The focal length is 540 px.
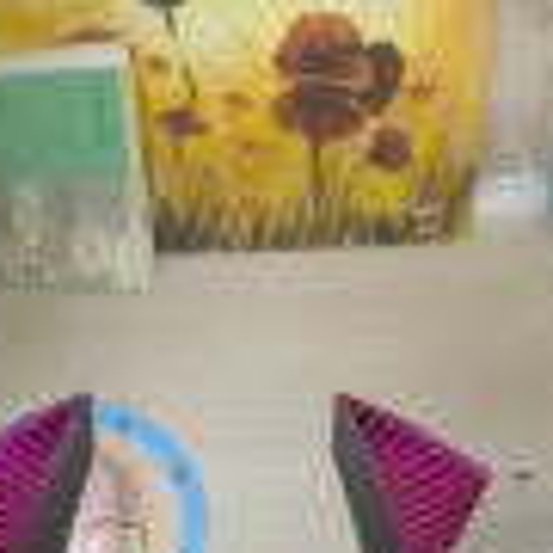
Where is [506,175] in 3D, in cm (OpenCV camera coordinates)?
(28.1, -11.2, 59.9)

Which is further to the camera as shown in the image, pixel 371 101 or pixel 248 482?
pixel 371 101

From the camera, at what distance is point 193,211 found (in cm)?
53.3

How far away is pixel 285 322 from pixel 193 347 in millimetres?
90

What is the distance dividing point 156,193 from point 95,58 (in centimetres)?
15.6

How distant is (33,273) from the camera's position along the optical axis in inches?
20.62

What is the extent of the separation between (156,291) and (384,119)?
28.1 cm

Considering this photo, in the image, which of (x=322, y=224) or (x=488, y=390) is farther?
(x=322, y=224)

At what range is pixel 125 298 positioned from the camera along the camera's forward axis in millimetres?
536

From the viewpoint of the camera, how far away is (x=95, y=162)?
0.451m

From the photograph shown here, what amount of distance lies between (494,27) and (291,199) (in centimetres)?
28.9

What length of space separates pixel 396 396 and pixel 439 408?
1.61 inches

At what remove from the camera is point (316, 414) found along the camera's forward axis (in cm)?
45.1

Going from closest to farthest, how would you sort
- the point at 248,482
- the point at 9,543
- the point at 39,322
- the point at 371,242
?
1. the point at 9,543
2. the point at 248,482
3. the point at 39,322
4. the point at 371,242

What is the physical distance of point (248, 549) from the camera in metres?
0.373

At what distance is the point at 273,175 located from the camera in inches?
20.09

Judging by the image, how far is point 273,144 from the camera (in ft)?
1.608

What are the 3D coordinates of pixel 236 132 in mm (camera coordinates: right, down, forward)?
(-35, -132, 482)

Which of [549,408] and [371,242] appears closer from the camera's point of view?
[549,408]

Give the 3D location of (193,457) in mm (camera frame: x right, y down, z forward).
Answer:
(-64, 151, 424)

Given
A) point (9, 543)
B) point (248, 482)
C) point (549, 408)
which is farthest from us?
point (549, 408)

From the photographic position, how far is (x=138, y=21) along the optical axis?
41.6 cm

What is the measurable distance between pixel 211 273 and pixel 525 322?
12.93 inches
